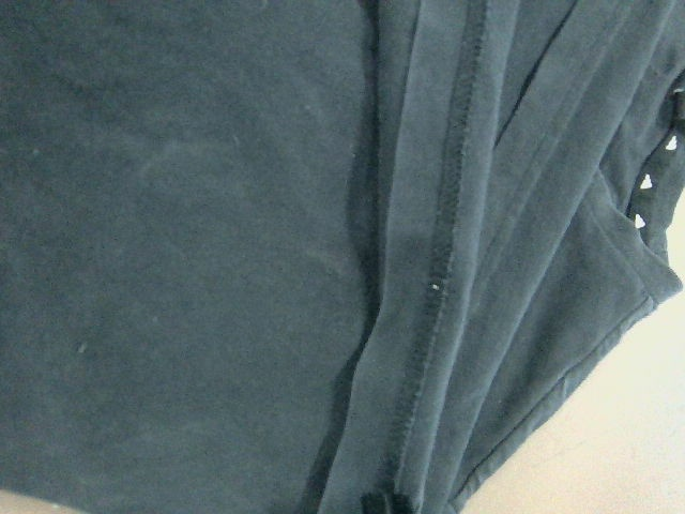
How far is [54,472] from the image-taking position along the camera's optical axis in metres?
0.133

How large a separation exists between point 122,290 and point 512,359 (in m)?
0.148

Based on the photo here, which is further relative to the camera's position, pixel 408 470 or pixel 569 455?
pixel 569 455

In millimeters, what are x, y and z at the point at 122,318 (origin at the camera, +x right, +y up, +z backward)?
(-60, -17, -135)

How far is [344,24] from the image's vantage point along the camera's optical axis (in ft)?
0.507

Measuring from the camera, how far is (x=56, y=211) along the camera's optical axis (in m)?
0.127

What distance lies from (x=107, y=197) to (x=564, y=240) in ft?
0.569

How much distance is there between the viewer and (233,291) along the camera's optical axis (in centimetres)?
14.8

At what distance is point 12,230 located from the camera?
0.405 ft

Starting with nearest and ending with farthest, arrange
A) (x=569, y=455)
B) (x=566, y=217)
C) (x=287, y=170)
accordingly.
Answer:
(x=287, y=170) → (x=566, y=217) → (x=569, y=455)

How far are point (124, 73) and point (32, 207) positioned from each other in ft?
0.138

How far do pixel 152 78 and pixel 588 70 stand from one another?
0.524 feet

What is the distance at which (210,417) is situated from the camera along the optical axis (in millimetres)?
150

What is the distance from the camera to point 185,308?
14.2 cm

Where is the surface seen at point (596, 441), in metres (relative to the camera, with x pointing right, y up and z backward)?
(0.116, -0.085, -0.226)

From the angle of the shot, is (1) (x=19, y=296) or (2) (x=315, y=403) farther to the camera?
(2) (x=315, y=403)

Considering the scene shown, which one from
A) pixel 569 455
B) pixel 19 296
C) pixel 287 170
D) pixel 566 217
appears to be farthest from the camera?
pixel 569 455

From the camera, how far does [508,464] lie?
0.680 ft

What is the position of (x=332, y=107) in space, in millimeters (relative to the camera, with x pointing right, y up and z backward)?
(-4, 47, -156)

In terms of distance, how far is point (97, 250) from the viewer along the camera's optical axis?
13.2 centimetres

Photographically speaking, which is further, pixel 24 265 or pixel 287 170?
pixel 287 170

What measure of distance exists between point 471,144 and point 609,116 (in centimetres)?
7.3

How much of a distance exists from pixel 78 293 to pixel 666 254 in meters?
0.241
